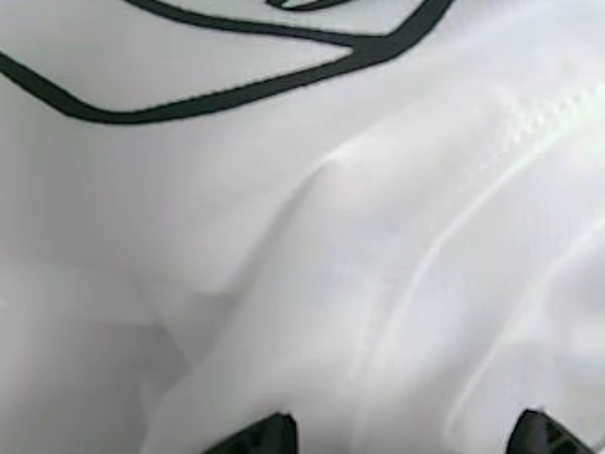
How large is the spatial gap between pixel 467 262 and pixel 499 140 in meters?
0.02

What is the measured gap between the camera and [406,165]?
136mm

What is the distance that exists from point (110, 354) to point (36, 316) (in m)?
0.01

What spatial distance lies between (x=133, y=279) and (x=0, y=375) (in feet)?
0.10

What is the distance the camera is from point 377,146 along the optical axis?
0.14 m

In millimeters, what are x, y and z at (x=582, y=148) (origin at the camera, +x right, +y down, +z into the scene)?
(48, -14, 136)

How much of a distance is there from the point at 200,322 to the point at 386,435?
0.126 ft

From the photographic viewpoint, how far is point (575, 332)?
0.14 meters

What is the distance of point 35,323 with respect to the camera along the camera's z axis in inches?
6.05

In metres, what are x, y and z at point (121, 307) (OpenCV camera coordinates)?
(-0.032, 0.015, 0.150)

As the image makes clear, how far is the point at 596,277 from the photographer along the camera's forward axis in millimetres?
138

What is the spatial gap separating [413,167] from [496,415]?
45 mm

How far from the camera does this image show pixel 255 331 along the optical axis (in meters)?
0.14

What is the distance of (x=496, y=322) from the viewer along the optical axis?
5.38 inches

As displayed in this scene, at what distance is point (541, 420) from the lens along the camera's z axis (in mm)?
116

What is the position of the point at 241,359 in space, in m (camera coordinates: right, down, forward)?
(-0.010, 0.022, 0.136)

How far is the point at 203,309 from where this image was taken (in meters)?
0.14
